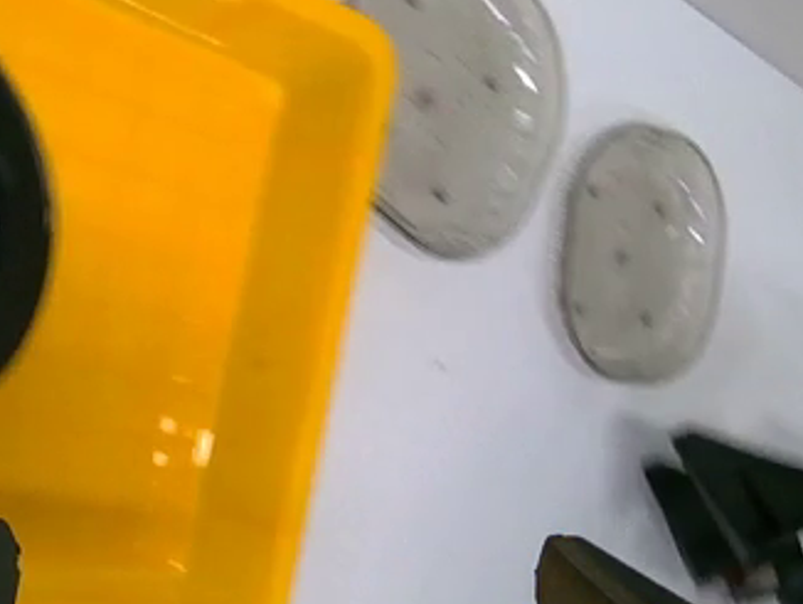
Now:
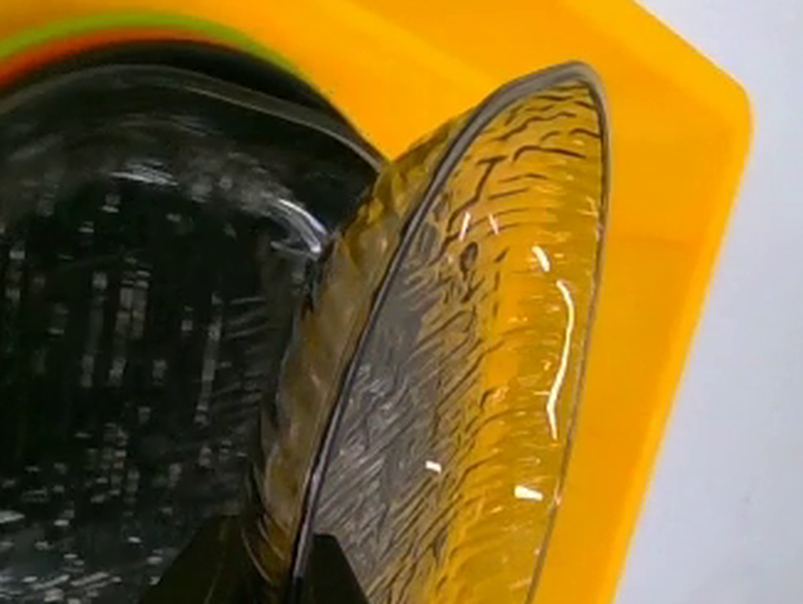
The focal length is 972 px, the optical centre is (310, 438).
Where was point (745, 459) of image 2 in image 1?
[603, 437]
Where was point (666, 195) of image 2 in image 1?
[335, 118]
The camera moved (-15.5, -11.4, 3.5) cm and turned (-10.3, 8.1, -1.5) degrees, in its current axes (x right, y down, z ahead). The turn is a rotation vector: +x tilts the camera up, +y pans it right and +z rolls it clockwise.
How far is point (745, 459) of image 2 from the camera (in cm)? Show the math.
Same point in image 1: (603, 437)
Lens distortion: small
With the camera's turn undone = (603, 437) rotated by (10.3, -8.1, 1.5) degrees = (464, 269)
Disparity in x = 464 − 745 = -281 px
Pixels from centre = 464 − 310 = 154 px
Depth = (focal length × move right − pixels from centre × move ahead) ÷ disparity = (972 × (-15.5) − 154 × 3.5) ÷ (-281) = (-15066 − 539) ÷ (-281) = -15605 ÷ (-281) = 55.5 cm
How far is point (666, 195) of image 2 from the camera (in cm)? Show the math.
Same point in image 1: (335, 118)
Lens distortion: small
With the camera's turn undone = (335, 118) rotated by (10.3, -8.1, 1.5) degrees = (205, -94)
Disparity in x = 205 − 666 = -461 px
Pixels from centre = 205 − 310 = -105 px
Depth = (focal length × move right − pixels from centre × move ahead) ÷ disparity = (972 × (-15.5) − (-105) × 3.5) ÷ (-461) = (-15066 − (-367.5)) ÷ (-461) = -14698.5 ÷ (-461) = 31.9 cm
